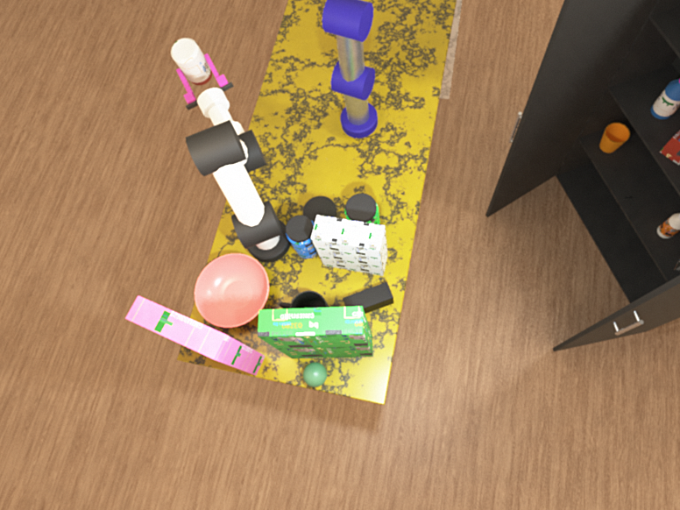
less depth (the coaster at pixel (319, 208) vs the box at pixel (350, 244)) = The box.
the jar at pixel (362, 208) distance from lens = 121 centimetres.
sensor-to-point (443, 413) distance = 185 centimetres.
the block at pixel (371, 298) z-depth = 118 centimetres.
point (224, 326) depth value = 120 centimetres.
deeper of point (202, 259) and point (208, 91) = Point (202, 259).
